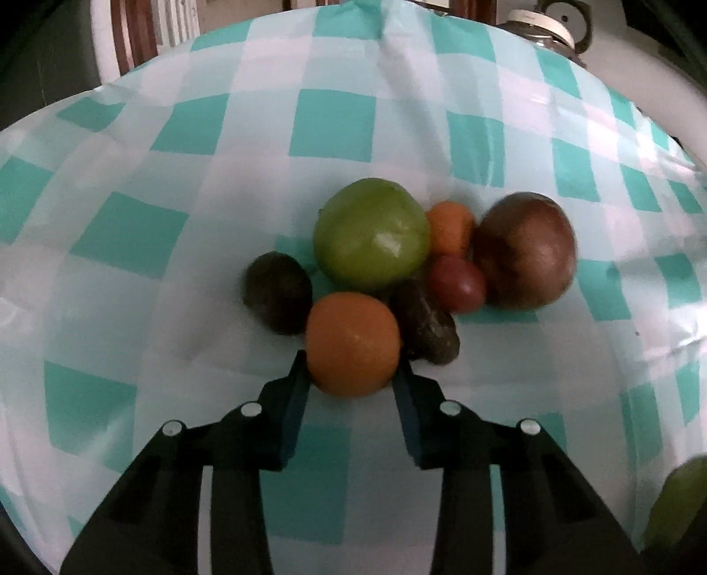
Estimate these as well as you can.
- distance camera the surface at (513, 112)
1: 24 cm
2: 16 cm
- 2: 16 cm
- From the camera, how far is the surface at (408, 468)?
1: 3 cm
2: 10 cm
3: 5 cm
4: 2 cm
- 2: 10 cm
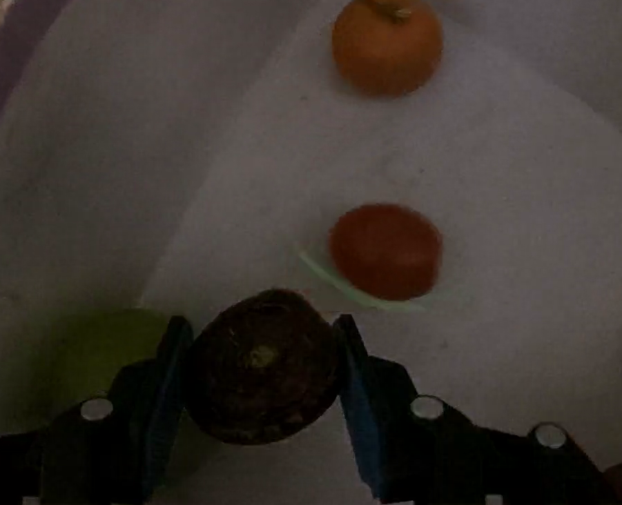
- distance camera the surface at (607, 230)
1: 16 cm
2: 9 cm
- 1: 16 cm
- From the camera, how far is the surface at (88, 57)?
1: 17 cm
2: 8 cm
3: 37 cm
4: 4 cm
- 2: 8 cm
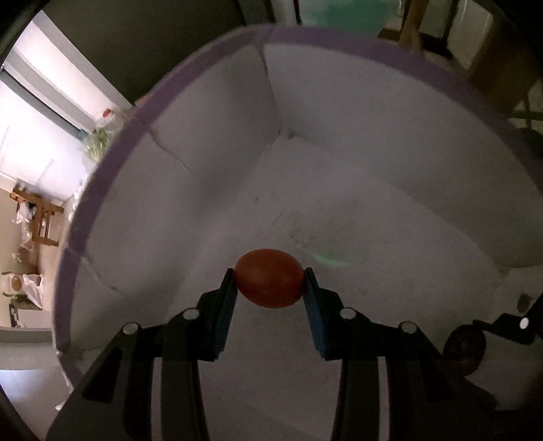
- distance camera the surface at (320, 395)
1: 33 cm
2: 20 cm
3: 12 cm
4: 7 cm
- 3: 12 cm
- From the camera, how far is the surface at (313, 215)?
1: 16 cm
2: 58 cm
3: 30 cm
4: 8 cm
- 1: 16 cm
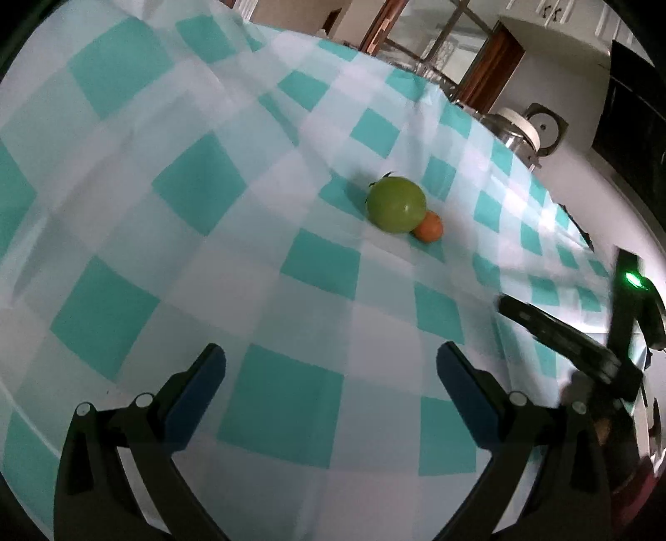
- distance camera the surface at (466, 131)
1: 31 cm
2: 50 cm
3: 78 cm
4: 20 cm
- 1: 31 cm
- From the camera, how far is the surface at (151, 318)?
1: 3 cm
2: 6 cm
3: 11 cm
- 3: 11 cm
